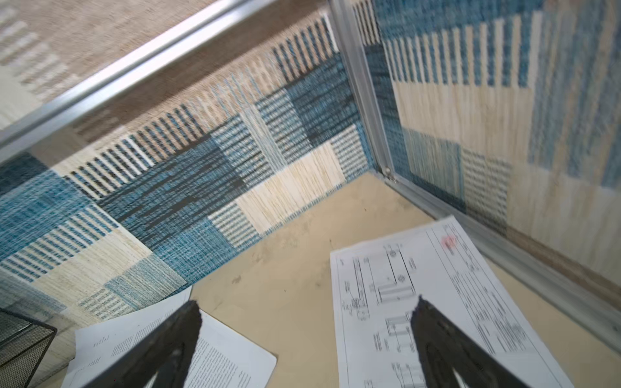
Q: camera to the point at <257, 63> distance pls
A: 0.407 m
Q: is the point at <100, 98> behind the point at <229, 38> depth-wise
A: no
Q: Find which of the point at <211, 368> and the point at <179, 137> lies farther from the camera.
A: the point at <179, 137>
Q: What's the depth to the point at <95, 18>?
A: 0.314 m
